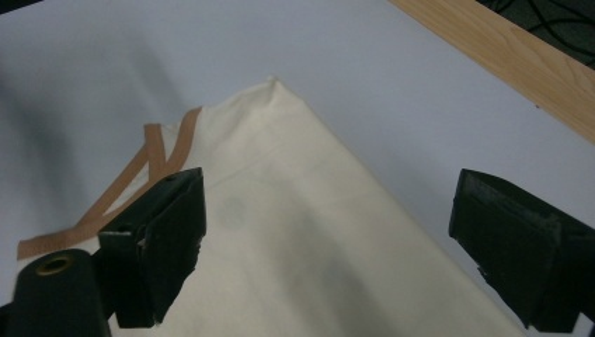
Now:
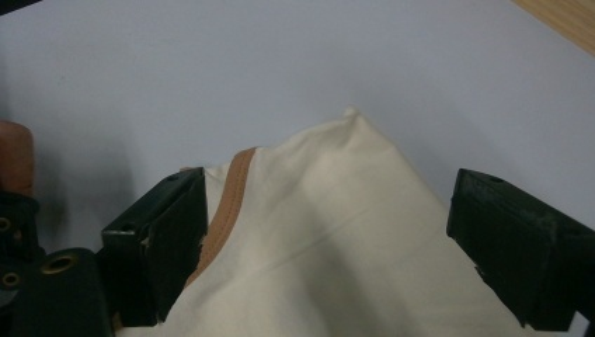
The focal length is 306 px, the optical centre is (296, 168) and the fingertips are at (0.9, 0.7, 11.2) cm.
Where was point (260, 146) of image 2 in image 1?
[204, 105]
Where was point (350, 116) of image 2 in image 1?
[270, 80]
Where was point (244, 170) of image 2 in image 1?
[193, 124]
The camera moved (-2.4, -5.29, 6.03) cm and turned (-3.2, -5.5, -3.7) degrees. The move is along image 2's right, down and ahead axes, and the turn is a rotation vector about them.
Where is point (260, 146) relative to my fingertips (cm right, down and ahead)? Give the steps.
In image 1: (204, 105)
Lens distortion: small
Corrected for the turn = (204, 105) rotated by (3.2, 5.5, 3.7) degrees = (239, 84)
Parallax in y = 84 - 146 = -62 px
Pixels from centre = 84 - 168 = -84 px
Depth = (focal length × move down - pixels from centre × move ahead) / parallax = (306 × (-5.29) - (-84) × 6.03) / (-62) = (-1618.74 - (-506.52)) / (-62) = -1112.22 / (-62) = 17.9 cm
Right of the camera = (x - centre x) × depth / focal length = (260 - 296) × 17.9 / 306 = -2.1 cm
Down from the camera = (y - centre y) × depth / focal length = (146 - 168) × 17.9 / 306 = -1.3 cm
From the fingertips = (right, down, depth) - fingertips = (-2.1, -1.3, 17.9) - (0.9, 0.7, 11.2) = (-3.0, -2.0, 6.7) cm
Between the fingers? no
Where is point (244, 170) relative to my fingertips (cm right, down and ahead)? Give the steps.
In image 1: (193, 124)
Lens distortion: small
Corrected for the turn = (193, 124) rotated by (3.2, 5.5, 3.7) degrees = (227, 102)
Parallax in y = 102 - 170 = -68 px
Pixels from centre = 102 - 168 = -66 px
Depth = (focal length × move down - pixels from centre × move ahead) / parallax = (306 × (-5.29) - (-66) × 6.03) / (-68) = (-1618.74 - (-397.98)) / (-68) = -1220.76 / (-68) = 18.0 cm
Right of the camera = (x - centre x) × depth / focal length = (244 - 296) × 18.0 / 306 = -3.1 cm
Down from the camera = (y - centre y) × depth / focal length = (170 - 168) × 18.0 / 306 = 0.1 cm
From the fingertips = (right, down, depth) - fingertips = (-3.1, 0.1, 18.0) - (0.9, 0.7, 11.2) = (-4.0, -0.6, 6.8) cm
Between the fingers? no
